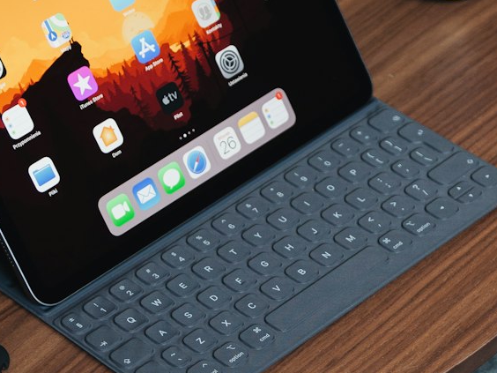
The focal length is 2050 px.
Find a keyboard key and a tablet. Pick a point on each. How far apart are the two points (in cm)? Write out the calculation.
Keyboard key: at (325, 289), depth ≈ 105.1 cm
Tablet: at (129, 50), depth ≈ 108.9 cm
Difference in the image plane ≈ 16.2 cm
Depth difference = 108.9 - 105.1 = 3.8 cm
Straight-line distance = sqrt(difference in the image plane^2 + depth difference^2) = sqrt(16.2^2 + 3.8^2) = 16.6 cm
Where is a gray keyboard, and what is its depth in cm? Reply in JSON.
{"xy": [281, 260], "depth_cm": 107.0}
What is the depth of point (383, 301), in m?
1.05
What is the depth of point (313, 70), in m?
1.13
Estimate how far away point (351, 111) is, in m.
1.15
